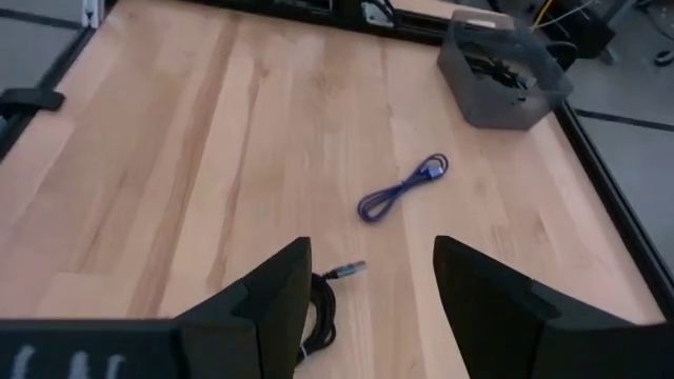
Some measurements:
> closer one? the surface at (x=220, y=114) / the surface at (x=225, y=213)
surface at (x=225, y=213)
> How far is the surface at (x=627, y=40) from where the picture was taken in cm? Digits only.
281.9
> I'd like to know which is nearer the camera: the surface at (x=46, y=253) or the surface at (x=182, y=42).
surface at (x=46, y=253)
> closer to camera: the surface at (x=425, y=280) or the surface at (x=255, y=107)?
surface at (x=425, y=280)
